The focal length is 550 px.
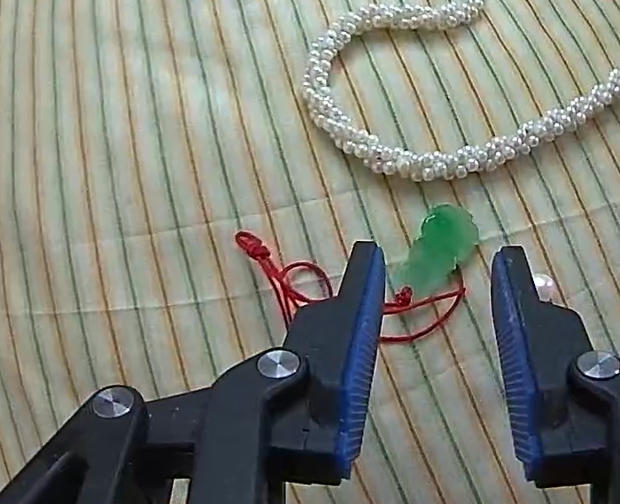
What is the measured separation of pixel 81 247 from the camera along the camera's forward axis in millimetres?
160

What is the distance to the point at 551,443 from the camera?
6.7cm

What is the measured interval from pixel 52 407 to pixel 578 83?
201 mm

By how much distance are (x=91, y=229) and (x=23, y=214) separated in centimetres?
2.7

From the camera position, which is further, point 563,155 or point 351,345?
point 563,155

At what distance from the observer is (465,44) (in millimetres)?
168

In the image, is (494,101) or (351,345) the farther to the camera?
(494,101)

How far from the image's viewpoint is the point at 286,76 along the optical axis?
0.171 m

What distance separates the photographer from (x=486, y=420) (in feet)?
0.471

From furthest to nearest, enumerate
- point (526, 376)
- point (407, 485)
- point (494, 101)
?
point (494, 101)
point (407, 485)
point (526, 376)

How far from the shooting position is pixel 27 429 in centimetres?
14.9

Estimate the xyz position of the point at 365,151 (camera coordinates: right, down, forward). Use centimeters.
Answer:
(1.6, -2.9, 15.7)

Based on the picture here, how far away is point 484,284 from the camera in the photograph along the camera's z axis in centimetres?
15.1

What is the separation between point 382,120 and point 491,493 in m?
0.117

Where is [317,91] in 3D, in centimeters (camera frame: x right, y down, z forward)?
(0.2, -4.9, 16.4)

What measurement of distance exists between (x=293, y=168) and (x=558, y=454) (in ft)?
0.386

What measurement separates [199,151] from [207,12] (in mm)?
54

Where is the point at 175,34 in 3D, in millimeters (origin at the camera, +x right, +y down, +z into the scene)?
(-50, -73, 178)

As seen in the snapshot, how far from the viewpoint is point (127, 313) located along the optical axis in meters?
0.156

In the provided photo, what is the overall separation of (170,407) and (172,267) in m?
0.083

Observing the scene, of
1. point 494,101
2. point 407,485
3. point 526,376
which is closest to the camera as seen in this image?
point 526,376

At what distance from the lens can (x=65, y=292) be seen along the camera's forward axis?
0.157m
